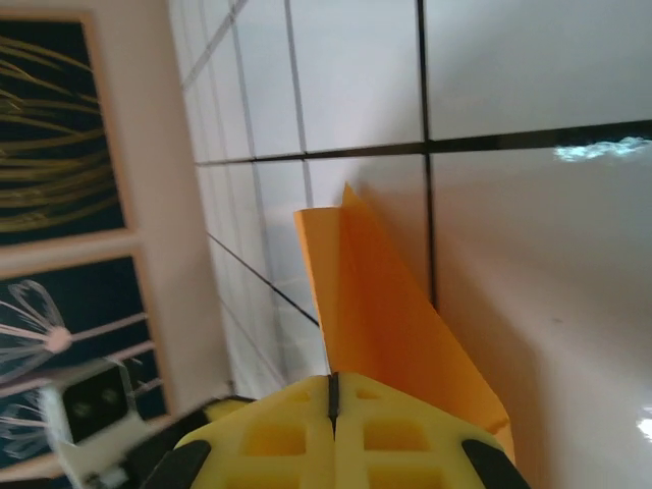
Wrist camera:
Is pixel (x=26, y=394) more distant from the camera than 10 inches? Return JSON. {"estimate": true}
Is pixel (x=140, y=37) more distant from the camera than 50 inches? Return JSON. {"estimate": false}
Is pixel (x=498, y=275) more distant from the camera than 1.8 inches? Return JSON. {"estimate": true}
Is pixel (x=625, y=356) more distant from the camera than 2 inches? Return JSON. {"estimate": true}
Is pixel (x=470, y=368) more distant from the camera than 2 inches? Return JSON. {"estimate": true}
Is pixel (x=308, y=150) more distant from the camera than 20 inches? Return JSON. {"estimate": false}
